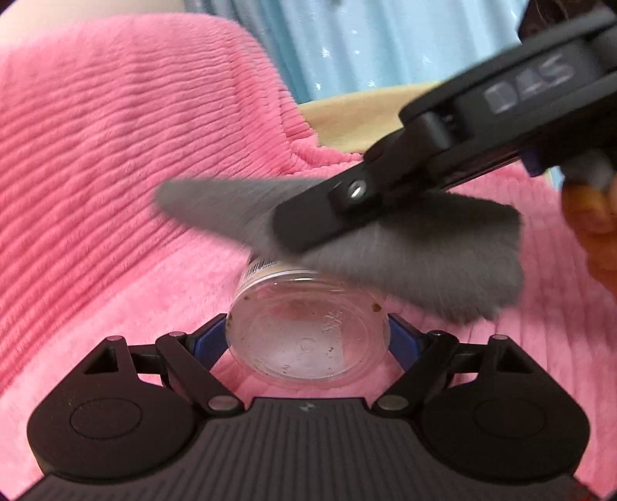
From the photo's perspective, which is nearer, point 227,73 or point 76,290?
point 76,290

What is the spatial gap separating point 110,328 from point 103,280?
86 millimetres

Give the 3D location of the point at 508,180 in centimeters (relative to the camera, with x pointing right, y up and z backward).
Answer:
(28.7, 12.6, -34.1)

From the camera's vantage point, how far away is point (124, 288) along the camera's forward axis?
0.31 meters

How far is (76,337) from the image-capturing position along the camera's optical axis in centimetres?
23.8

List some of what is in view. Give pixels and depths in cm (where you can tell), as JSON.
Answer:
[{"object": "gray cloth", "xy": [444, 262]}, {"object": "clear container", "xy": [308, 332]}, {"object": "pink blanket", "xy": [116, 154], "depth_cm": 28.9}]

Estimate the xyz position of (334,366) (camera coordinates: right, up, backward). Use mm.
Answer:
(12, -47, -135)

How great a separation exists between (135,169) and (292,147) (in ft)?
1.13

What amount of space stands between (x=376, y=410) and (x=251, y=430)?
3.0 cm

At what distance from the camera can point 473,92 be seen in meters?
0.05

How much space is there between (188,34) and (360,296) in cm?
52.6

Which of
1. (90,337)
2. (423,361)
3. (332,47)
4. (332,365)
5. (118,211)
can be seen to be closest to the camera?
(423,361)

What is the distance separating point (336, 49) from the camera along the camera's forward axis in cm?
52.9

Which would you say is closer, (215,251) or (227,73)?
(215,251)

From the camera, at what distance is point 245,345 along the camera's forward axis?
0.13 meters

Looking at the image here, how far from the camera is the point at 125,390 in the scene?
0.06 metres

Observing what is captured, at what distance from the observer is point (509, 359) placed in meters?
0.08

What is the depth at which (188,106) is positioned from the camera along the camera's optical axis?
380 millimetres
